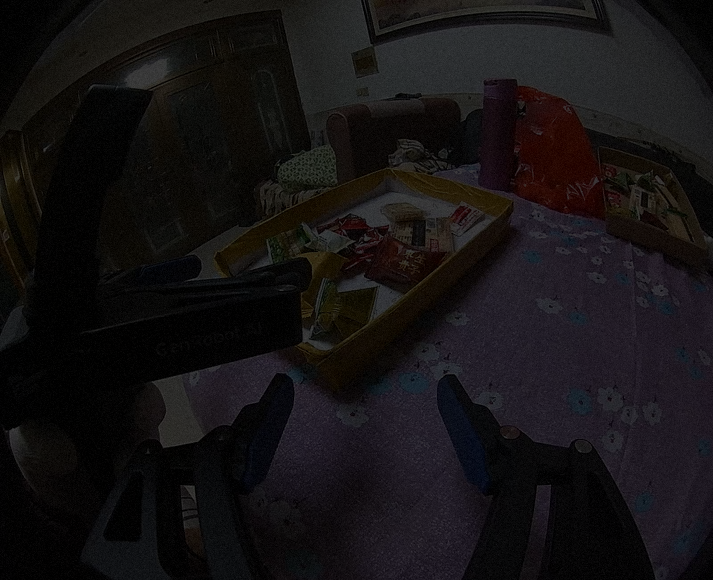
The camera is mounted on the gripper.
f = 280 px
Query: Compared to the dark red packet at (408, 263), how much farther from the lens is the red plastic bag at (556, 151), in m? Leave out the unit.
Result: 0.073
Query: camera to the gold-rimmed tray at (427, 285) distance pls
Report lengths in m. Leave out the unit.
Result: 0.208
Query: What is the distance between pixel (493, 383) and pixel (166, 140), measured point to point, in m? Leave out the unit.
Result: 3.150
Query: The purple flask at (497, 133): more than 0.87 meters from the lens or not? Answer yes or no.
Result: no
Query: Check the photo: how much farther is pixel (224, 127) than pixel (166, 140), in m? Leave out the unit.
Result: 0.363
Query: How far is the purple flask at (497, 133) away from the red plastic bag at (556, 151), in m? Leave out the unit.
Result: 0.109
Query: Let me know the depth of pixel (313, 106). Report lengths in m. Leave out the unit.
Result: 2.592
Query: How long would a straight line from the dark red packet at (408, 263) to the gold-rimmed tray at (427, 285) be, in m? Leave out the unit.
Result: 0.039
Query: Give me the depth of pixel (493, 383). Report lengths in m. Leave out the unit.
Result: 0.173
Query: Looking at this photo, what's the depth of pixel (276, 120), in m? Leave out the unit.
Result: 2.531
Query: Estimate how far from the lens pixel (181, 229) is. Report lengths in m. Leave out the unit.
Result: 2.370
